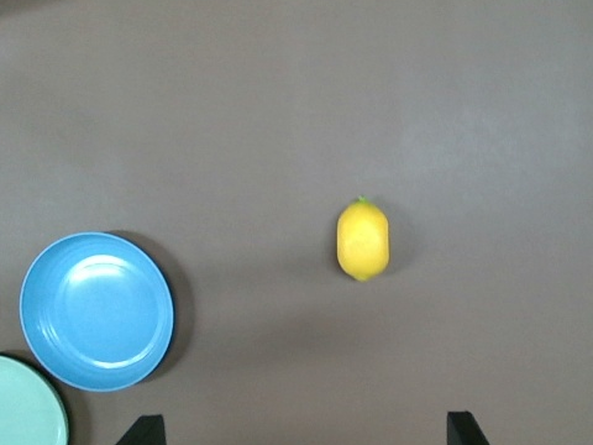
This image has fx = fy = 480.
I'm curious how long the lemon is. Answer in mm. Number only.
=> 93
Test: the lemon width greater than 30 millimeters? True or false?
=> true
